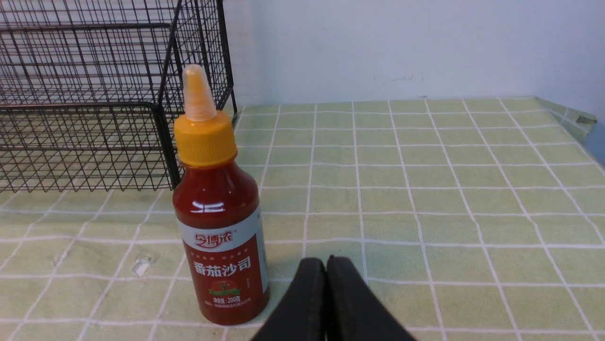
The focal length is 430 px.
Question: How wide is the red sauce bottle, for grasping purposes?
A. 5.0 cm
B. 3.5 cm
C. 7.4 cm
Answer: A

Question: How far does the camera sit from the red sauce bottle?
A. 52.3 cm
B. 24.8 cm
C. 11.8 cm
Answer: B

